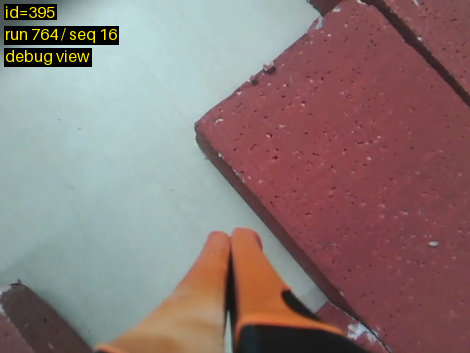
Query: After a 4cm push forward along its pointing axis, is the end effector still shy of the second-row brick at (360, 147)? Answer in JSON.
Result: {"result": true}
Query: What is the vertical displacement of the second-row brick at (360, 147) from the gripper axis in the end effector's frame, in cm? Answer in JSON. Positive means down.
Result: {"down_cm": -1.4}
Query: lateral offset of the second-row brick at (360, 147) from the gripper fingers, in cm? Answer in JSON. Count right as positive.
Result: {"right_cm": 6.5}
